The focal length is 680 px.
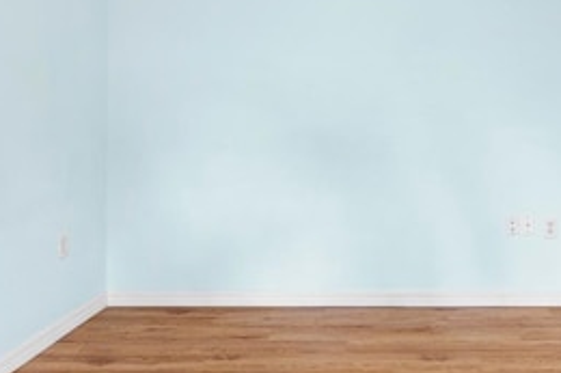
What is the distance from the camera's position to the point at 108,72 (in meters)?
3.92

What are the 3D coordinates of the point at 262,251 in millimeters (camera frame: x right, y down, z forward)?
(-74, 339, 3872)

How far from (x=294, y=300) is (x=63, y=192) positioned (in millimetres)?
1294

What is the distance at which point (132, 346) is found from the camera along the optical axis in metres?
3.47

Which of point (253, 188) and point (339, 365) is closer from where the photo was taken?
point (339, 365)

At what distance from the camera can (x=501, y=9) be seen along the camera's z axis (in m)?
3.44

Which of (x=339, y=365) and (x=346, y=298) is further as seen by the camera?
(x=346, y=298)

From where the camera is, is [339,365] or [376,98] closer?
[339,365]

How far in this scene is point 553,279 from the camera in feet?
11.7

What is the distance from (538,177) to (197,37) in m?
2.01

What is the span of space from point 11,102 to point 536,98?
8.20 feet

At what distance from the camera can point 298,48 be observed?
3.70 m

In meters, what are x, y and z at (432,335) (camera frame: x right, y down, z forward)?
(0.75, 0.71, 3.32)

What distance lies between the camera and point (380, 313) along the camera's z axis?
3672 mm

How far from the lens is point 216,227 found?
391 centimetres

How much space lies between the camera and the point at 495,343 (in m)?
3.15

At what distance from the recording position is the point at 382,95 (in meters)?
3.64

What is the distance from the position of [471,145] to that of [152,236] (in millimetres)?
1812

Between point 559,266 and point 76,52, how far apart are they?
2.74m

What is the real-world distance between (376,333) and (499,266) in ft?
2.59

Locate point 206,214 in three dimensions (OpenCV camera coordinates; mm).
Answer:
(-376, 136, 3911)
